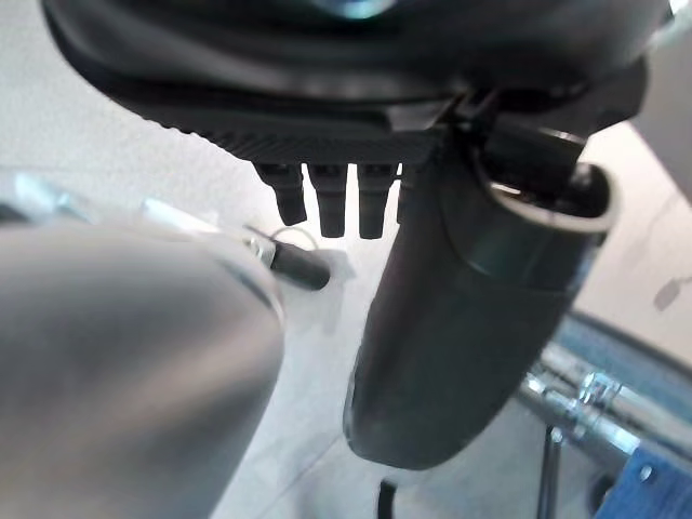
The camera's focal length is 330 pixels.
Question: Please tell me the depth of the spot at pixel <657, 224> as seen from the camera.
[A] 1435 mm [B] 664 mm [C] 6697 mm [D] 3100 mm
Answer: B

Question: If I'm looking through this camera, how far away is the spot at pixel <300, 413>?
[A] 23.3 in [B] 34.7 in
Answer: A

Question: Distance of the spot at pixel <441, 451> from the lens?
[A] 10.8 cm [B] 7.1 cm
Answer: B

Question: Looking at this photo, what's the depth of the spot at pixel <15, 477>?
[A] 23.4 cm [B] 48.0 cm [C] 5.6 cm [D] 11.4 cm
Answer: D

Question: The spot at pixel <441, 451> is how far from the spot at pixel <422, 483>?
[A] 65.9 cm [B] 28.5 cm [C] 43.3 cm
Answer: A

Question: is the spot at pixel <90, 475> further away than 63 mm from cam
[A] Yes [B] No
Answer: A

